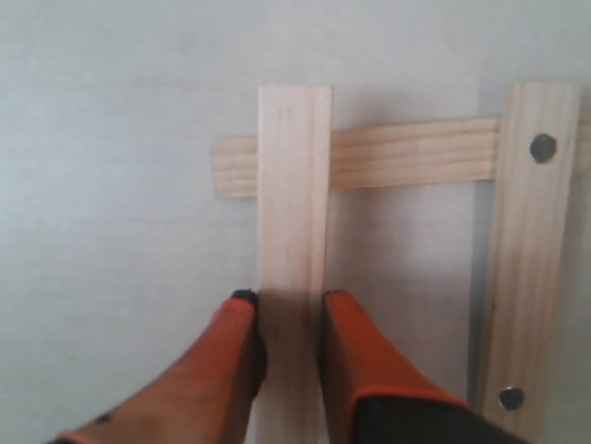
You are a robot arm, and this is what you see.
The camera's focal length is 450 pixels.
I'd like to know the vertical offset, gripper frame, from my fingers' line to the plain wooden stick at (293,186). Measure in cm. Leave out the unit. Count up as positive. Answer: +3.8
Estimate the camera's range to the plain wooden stick at (293,186). Measure in cm. Leave out the unit. Answer: 10.7
